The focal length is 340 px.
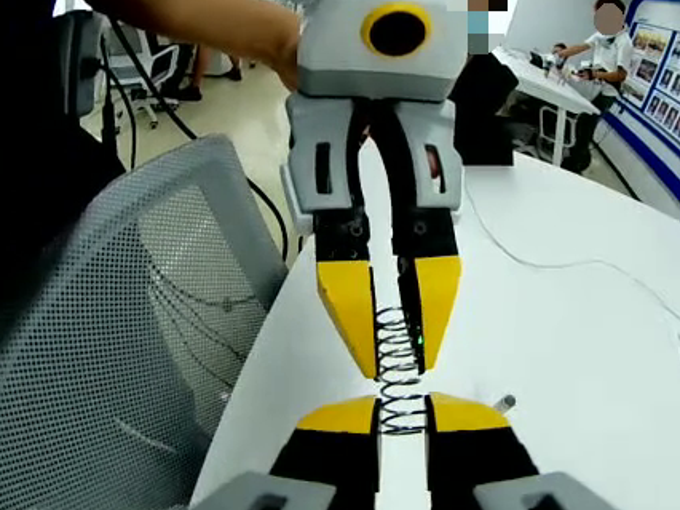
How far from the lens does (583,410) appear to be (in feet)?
0.84

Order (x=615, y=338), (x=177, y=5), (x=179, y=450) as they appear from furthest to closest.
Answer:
1. (x=615, y=338)
2. (x=179, y=450)
3. (x=177, y=5)

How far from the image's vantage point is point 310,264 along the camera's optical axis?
0.38 meters

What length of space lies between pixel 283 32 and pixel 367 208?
289 mm

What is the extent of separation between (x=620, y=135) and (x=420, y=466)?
415.5 centimetres

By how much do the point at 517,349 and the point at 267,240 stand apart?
11.35 inches

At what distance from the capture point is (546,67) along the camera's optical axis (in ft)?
7.62

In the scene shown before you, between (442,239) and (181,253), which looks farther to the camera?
(181,253)

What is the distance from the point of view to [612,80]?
61.57 inches

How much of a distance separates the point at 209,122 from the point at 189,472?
259.4 cm

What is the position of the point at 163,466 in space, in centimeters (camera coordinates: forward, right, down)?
(25.5, -18.7, 20.7)

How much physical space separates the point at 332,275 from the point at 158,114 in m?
3.05

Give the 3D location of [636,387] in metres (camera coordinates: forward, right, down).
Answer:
(0.266, 0.345, 0.172)

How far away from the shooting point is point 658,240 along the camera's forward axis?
50.7 cm

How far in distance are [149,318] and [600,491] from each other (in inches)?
17.36

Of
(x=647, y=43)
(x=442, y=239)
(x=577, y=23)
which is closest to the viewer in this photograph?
(x=442, y=239)

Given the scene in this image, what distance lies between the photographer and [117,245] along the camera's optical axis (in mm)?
219

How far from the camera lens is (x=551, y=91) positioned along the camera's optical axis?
158.5 cm

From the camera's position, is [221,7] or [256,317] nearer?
[221,7]

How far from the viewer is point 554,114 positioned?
5.954 feet

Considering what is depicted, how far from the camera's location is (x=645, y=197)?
214.5 cm

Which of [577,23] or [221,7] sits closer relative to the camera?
[221,7]

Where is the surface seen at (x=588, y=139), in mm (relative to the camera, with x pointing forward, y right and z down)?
(1934, 1845, -876)
